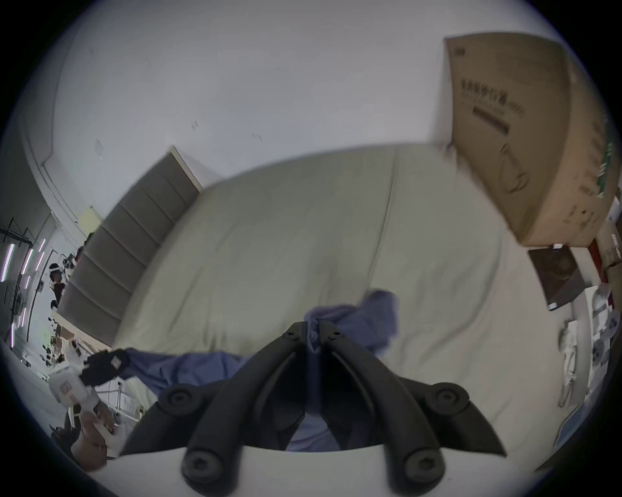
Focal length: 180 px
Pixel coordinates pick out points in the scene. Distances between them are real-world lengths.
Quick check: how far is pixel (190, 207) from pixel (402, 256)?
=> 1.160 meters
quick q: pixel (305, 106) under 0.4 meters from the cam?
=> no
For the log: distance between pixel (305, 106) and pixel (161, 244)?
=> 1.025 meters
